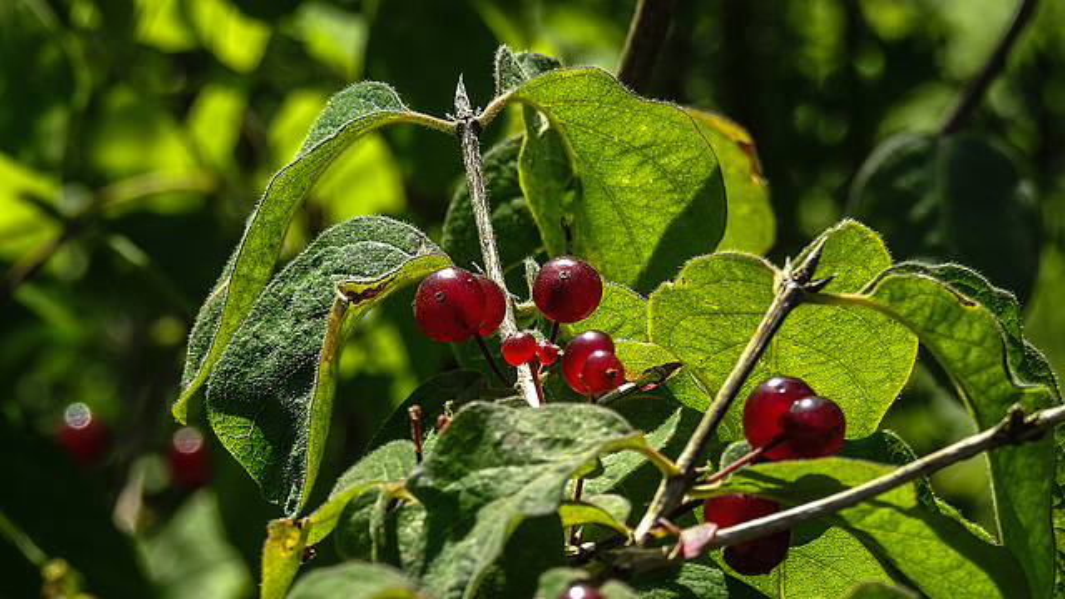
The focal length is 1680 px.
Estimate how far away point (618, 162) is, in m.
0.200
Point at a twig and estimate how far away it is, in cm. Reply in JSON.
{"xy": [485, 223], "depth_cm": 18.8}
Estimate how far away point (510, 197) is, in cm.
22.0
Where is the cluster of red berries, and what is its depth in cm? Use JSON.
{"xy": [554, 300], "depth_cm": 17.7}
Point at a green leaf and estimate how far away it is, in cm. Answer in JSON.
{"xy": [278, 215], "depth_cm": 18.3}
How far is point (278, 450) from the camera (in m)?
0.172
